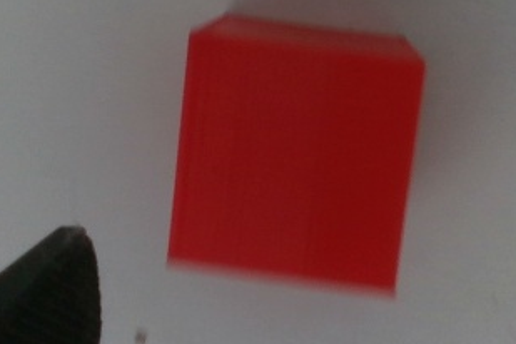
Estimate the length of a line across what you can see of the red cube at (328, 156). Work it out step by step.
Physical span: about 5.1 cm
Opposite edges: (178, 135), (412, 168)
Span in pixels = sqrt((412 - 178)^2 + (168 - 135)^2) = 236 px
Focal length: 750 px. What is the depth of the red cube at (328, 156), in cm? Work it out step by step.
Depth = focal length * physical span / span in pixels = 750 * 5.1 / 236 = 16.2 cm
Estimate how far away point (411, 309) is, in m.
0.216
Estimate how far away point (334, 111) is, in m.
0.161
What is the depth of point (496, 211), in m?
0.211
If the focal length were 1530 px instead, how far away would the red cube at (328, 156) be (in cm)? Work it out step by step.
Depth = focal length * physical span / span in pixels = 1530 * 5.1 / 236 = 33.1 cm
